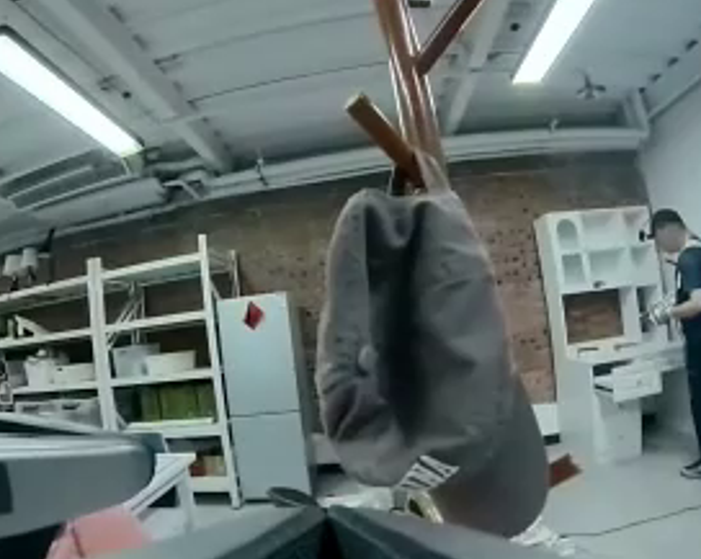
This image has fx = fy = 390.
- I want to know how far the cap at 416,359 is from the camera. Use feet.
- 0.8 ft
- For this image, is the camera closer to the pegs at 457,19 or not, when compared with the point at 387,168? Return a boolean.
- True
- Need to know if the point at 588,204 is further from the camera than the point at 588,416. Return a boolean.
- True
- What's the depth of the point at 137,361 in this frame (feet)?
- 8.4 ft
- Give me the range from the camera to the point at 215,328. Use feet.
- 8.2 ft
